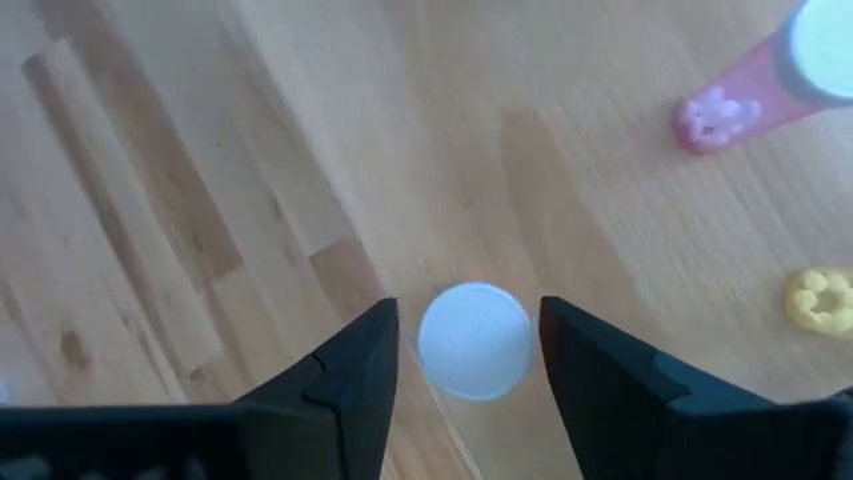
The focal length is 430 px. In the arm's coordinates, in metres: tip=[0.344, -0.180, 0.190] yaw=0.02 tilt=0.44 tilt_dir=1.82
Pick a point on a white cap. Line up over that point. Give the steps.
White cap: pixel (475, 339)
Going straight down, the gripper lands at: (477, 314)
Gap right in the image ~ 0.000 m
Gap up in the image ~ -0.004 m
Image right, in the arm's axes = (cos(yaw), sin(yaw)) = (cos(0.02), sin(0.02)) = (1.000, 0.020)
Image up, in the arm's axes = (-sin(yaw), cos(yaw)) = (-0.020, 1.000)
Move = gap right * image right + gap up * image up = 0.000 * (1.000, 0.020) + (-0.004) * (-0.020, 1.000) = (0.000, -0.004) m
Goal = tip + move = (0.344, -0.180) + (0.000, -0.004) = (0.344, -0.184) m
Distance to move = sqrt(0.000**2 + (-0.004)**2) = 0.004 m
Already lined up (within 0.02 m)? 0.004 < 0.02, so yes
